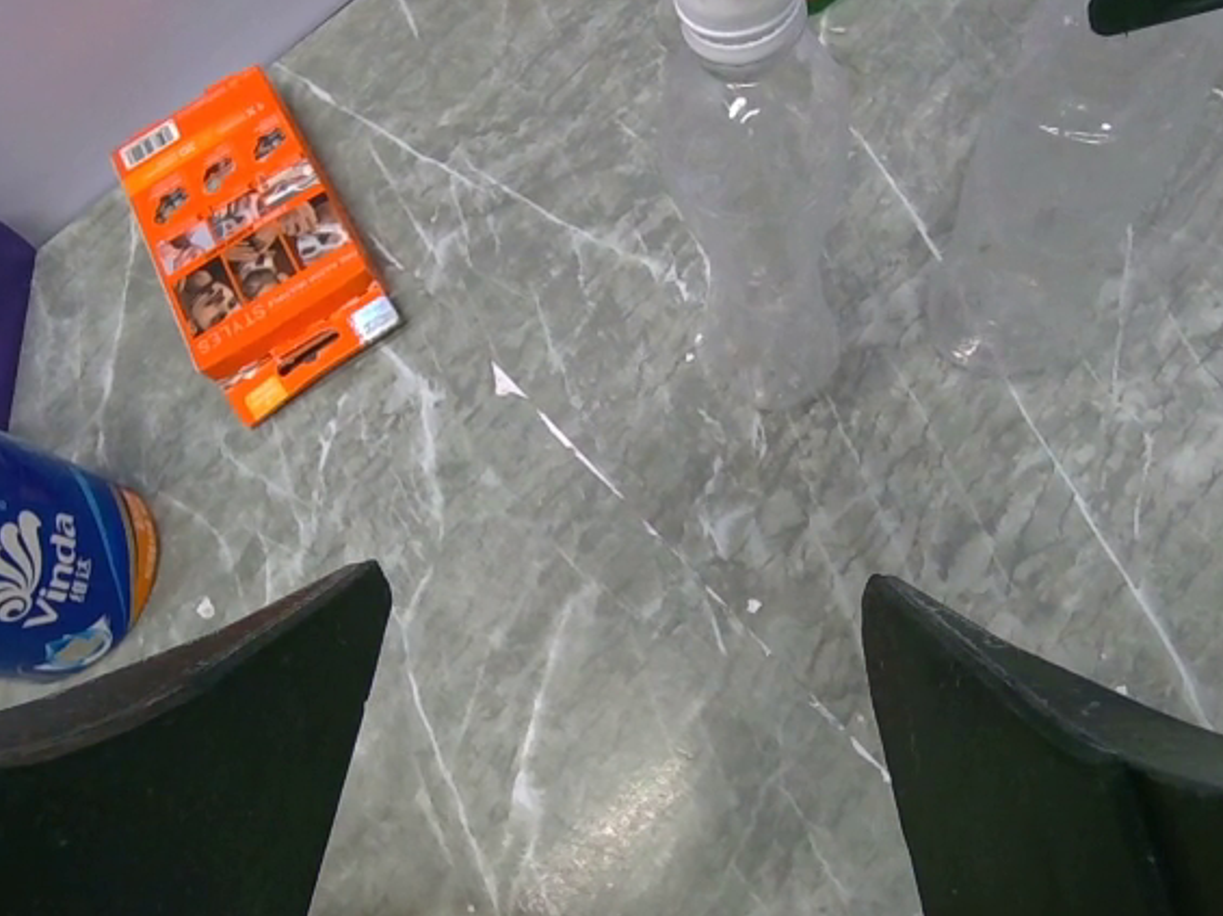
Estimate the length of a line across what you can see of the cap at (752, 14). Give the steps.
Real size ≈ 3.2 cm
Edge pixels: (678, 14), (806, 14)
Size in pixels = 806 − 678 = 128 px
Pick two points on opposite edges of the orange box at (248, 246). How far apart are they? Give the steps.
Real size ≈ 10.1 cm
Edge pixels: (168, 290), (337, 199)
Size in pixels = √((337 − 168)² + (290 − 199)²) = 192 px
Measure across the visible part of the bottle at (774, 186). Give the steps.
Real size ≈ 5.3 cm
Edge pixels: (669, 186), (843, 186)
Size in pixels = 843 − 669 = 174 px
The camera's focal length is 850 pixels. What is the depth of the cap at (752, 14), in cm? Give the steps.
Distance from the camera = focal length × real size / size in pixels = 850 × 3.2 / 128 = 21.2 cm
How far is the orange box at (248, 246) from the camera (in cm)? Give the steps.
Distance from the camera = focal length × real size / size in pixels = 850 × 10.1 / 192 = 44.7 cm
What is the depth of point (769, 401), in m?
0.383
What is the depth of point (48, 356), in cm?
47.1
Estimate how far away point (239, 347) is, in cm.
41.9
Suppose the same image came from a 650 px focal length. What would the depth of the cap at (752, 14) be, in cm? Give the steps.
Distance from the camera = focal length × real size / size in pixels = 650 × 3.2 / 128 = 16.2 cm
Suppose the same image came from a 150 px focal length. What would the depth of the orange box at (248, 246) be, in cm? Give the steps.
Distance from the camera = focal length × real size / size in pixels = 150 × 10.1 / 192 = 7.9 cm
